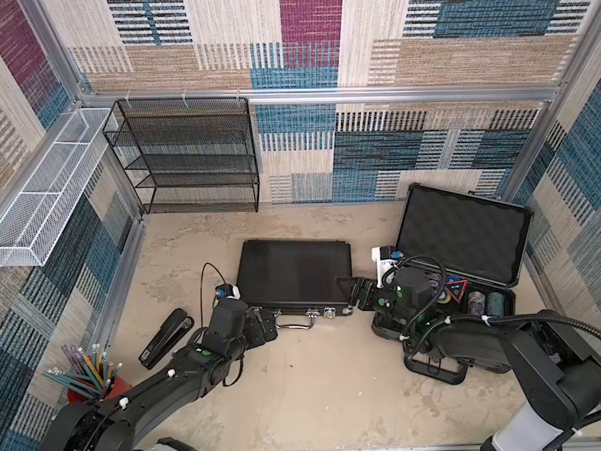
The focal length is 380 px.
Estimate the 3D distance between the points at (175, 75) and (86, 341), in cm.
70.2
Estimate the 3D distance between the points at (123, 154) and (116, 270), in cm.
34.3
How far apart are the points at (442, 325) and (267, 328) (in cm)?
35.3
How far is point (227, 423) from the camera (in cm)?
81.7
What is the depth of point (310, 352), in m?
0.929
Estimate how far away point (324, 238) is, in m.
1.153
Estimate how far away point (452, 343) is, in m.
0.650
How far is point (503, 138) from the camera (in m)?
1.095
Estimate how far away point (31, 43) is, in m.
0.807
